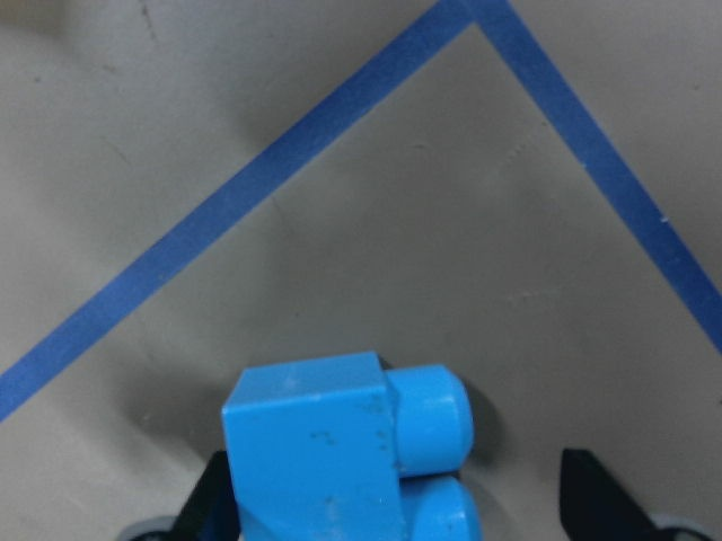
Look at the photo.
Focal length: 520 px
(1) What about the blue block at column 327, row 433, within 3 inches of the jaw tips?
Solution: Yes
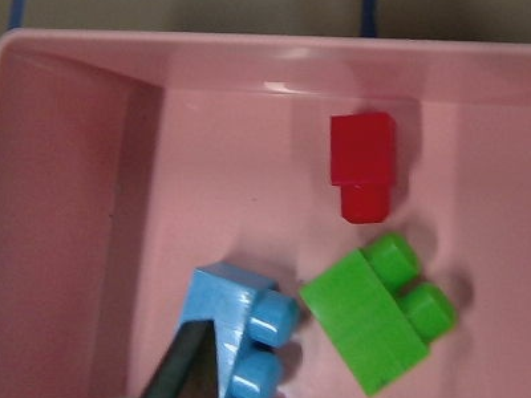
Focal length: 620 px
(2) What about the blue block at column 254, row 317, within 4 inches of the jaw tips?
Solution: No
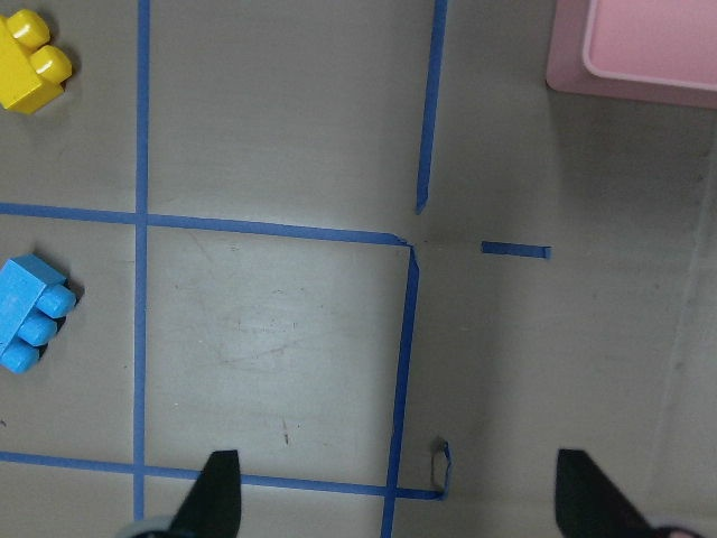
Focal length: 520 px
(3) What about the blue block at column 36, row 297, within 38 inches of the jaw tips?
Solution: Yes
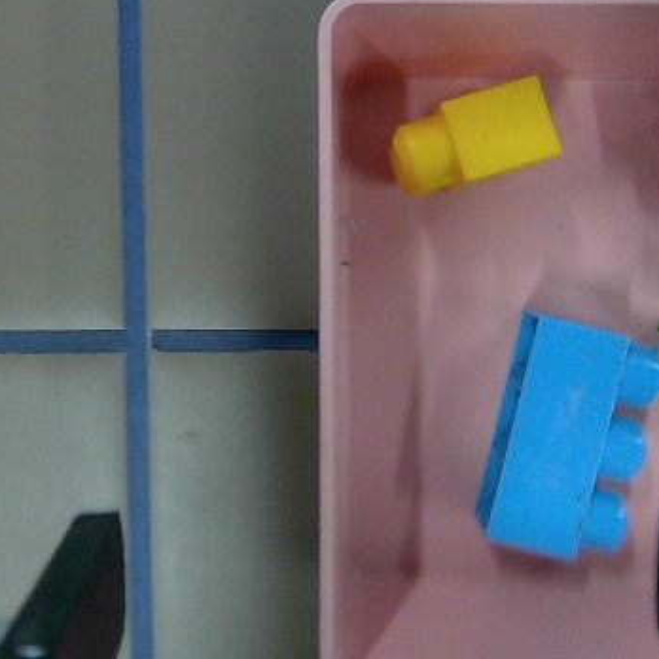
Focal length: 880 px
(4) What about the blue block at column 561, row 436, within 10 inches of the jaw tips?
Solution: Yes
